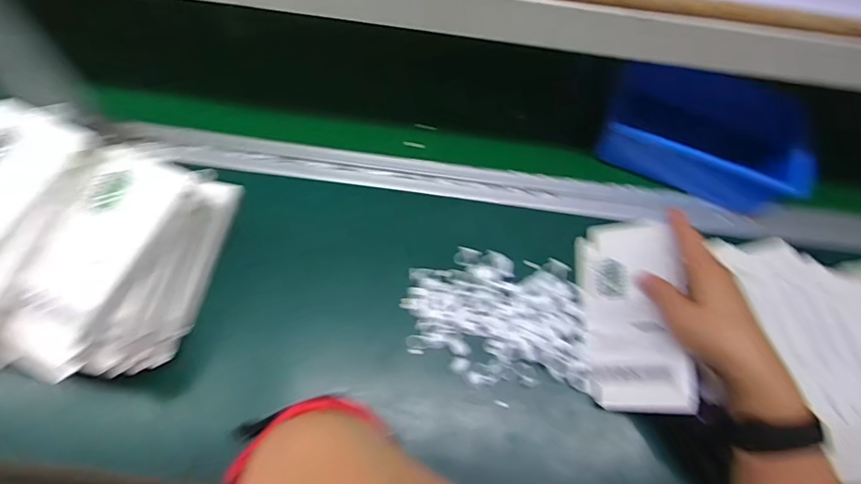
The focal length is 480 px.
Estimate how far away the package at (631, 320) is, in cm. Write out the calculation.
Endpoints: (626, 222), (645, 413)
True size ≈ 17.6 cm
Apparent size = √((645 − 626)² + (413 − 222)²) = 192 px
Depth = focal length × true size ÷ apparent size = 480 × 17.6 ÷ 192 = 44.0 cm
